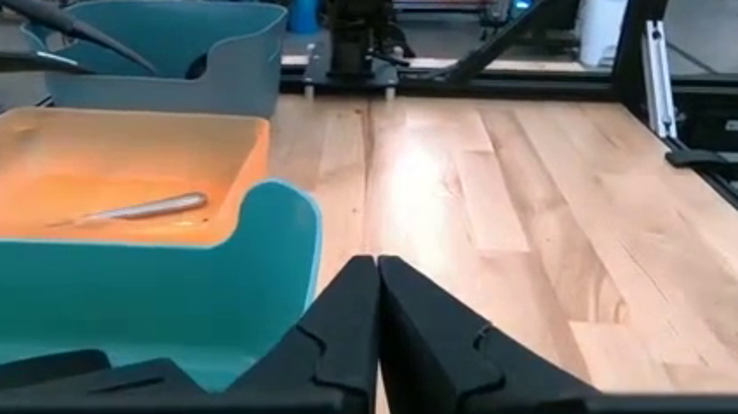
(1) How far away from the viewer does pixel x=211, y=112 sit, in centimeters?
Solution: 55 centimeters.
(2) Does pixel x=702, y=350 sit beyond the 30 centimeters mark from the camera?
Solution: Yes.
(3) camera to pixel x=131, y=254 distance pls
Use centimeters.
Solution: 31 centimeters.
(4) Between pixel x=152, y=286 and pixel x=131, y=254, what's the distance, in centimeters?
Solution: 2 centimeters.
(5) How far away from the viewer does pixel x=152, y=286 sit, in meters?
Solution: 0.32 meters.
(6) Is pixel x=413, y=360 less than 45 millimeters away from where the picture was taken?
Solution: No.
